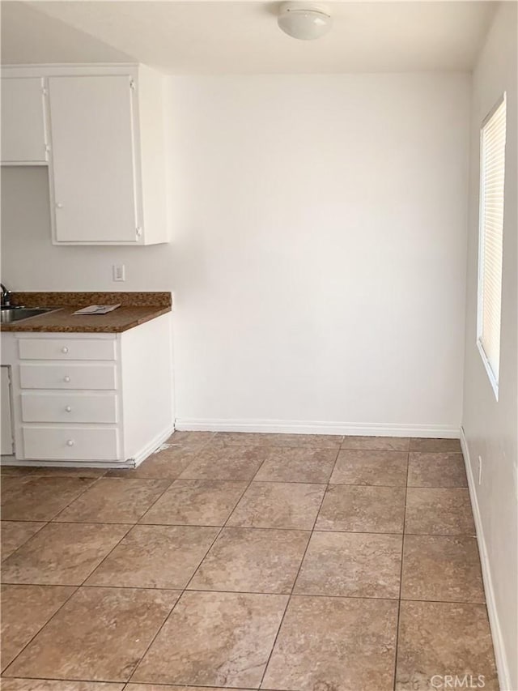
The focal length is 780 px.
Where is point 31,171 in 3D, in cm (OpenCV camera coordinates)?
(-146, -112, 502)

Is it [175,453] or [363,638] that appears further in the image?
[175,453]

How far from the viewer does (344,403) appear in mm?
5113

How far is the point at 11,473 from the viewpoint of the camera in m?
4.44

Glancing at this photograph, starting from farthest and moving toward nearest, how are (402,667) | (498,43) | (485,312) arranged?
(485,312)
(498,43)
(402,667)

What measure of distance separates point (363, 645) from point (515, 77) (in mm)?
1953

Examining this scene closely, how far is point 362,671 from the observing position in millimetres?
2467

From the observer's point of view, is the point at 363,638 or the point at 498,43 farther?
the point at 498,43

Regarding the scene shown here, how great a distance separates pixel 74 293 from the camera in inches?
202

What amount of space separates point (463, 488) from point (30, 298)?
9.79ft

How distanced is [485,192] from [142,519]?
2338mm

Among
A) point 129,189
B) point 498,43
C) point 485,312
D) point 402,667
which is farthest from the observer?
point 129,189

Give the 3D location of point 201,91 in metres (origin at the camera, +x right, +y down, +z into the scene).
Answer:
(-0.36, -1.59, 4.91)

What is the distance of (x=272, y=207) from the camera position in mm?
4961

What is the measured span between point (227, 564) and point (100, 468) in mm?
1473

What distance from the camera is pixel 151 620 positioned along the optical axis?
2.81 meters

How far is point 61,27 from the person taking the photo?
11.8 feet

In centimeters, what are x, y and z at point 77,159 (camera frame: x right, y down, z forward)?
(-107, -109, 461)

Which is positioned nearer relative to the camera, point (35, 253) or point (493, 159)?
point (493, 159)

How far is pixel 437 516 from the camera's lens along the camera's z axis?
371 cm

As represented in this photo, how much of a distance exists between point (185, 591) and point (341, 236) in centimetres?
263

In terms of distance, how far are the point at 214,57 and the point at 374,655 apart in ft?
10.4

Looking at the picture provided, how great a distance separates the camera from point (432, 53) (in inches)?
164
